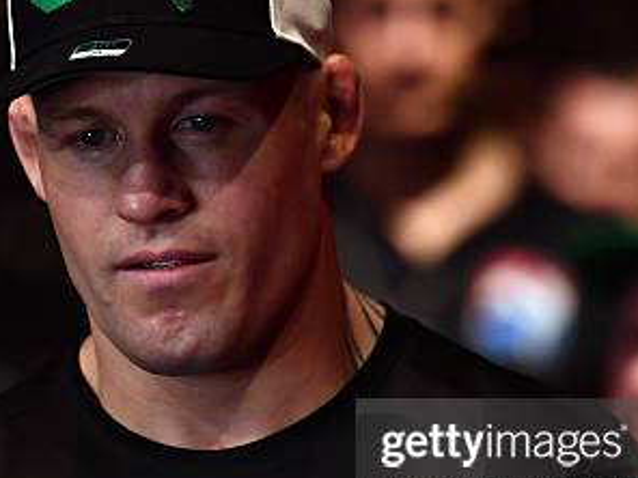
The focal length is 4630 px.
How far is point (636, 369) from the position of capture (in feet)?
27.1

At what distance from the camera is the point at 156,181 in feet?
17.3

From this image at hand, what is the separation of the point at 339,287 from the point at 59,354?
1.60 feet

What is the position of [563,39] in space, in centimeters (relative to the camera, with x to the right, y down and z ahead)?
(69, -57, 1317)

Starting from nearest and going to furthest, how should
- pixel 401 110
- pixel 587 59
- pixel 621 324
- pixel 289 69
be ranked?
pixel 289 69
pixel 621 324
pixel 401 110
pixel 587 59

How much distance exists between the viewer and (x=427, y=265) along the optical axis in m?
10.4

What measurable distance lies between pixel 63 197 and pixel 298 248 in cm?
29

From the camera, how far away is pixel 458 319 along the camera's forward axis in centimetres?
998

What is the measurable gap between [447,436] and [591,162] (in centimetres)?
678

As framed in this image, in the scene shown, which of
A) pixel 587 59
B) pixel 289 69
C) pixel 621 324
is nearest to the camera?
pixel 289 69

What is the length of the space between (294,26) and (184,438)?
565mm

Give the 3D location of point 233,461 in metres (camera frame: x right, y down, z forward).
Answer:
(-0.10, 0.27, 5.56)

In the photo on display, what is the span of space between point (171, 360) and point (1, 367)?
2432 millimetres

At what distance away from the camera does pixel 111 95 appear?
5.29 metres

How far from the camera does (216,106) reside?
5298 millimetres

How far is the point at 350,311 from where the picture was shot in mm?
5727

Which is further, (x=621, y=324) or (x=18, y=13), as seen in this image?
(x=621, y=324)

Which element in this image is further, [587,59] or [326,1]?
[587,59]

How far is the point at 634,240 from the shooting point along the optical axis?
8.93 meters

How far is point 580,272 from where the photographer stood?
9404 mm

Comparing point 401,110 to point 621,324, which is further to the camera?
point 401,110

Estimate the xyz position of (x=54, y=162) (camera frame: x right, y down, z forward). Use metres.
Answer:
(-0.31, -0.09, 5.40)

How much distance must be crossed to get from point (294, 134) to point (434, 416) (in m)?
0.47
